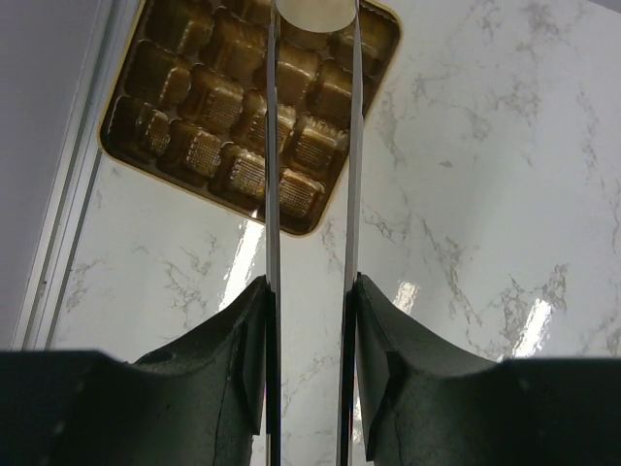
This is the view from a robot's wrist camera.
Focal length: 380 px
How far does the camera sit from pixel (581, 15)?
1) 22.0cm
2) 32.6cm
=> 2)
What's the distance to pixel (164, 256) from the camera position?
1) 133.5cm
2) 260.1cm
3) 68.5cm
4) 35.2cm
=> 4)
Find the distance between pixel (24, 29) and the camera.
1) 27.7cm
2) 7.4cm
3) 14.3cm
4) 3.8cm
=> 1)
